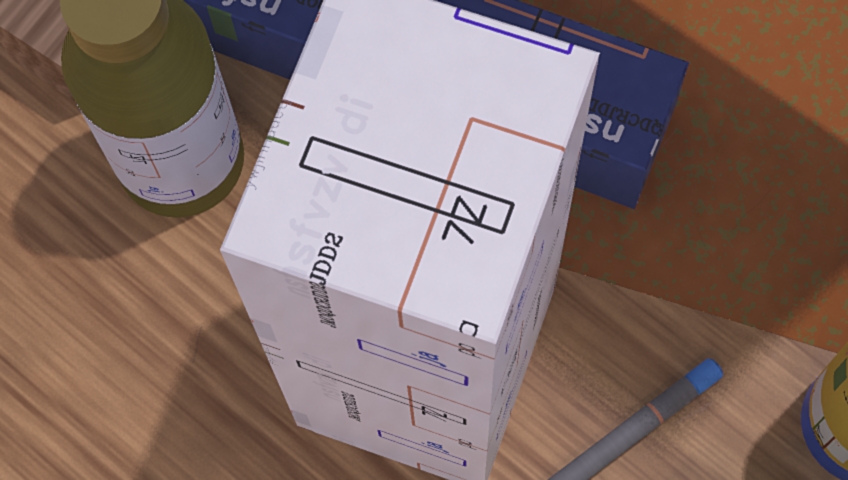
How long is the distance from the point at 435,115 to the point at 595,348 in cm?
20.8

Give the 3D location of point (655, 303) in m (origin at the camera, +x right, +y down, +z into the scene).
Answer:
(0.082, 0.023, 0.596)

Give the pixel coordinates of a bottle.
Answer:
(154, 101)

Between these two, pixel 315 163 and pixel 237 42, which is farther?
pixel 237 42

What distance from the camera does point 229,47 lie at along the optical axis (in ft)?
2.030

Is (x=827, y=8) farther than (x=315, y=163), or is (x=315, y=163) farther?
(x=827, y=8)

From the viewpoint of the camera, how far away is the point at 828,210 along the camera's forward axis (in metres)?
0.605

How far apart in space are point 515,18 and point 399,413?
16.0 centimetres

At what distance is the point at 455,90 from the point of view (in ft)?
1.330

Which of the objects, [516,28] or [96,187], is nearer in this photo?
[516,28]

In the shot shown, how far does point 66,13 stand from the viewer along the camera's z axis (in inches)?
19.40

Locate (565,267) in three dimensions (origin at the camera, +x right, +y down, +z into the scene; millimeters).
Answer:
(51, 10, 601)

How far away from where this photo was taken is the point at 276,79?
626 mm

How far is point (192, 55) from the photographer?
0.522m

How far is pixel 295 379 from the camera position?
1.666 feet

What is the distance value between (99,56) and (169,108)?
33 millimetres

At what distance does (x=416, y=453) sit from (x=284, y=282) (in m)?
0.165

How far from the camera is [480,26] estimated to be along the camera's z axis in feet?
1.347
